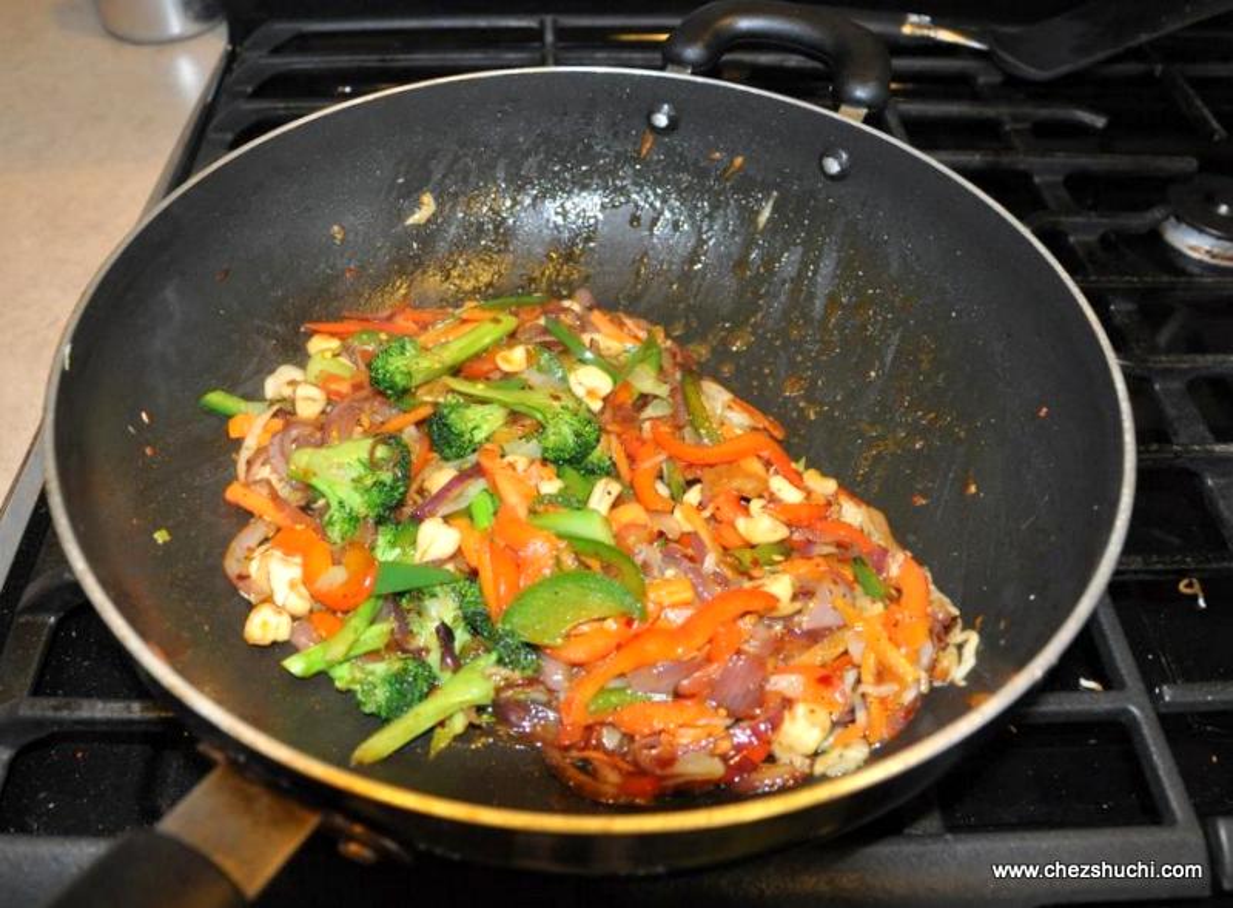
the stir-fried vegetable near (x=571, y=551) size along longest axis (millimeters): 284
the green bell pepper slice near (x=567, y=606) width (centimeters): 2
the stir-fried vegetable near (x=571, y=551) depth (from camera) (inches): 22
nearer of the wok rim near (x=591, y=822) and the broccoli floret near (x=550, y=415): wok rim
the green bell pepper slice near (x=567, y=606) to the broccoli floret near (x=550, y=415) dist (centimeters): 8
